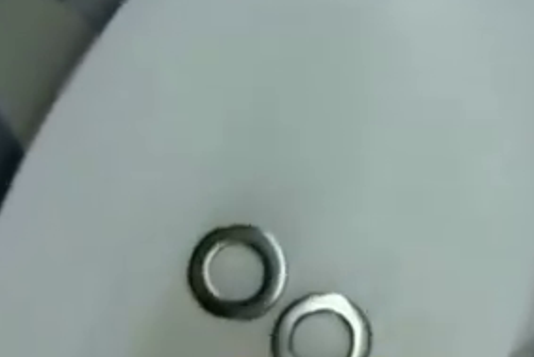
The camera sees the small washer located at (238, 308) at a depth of 14 cm.
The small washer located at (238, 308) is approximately 3 cm in width.
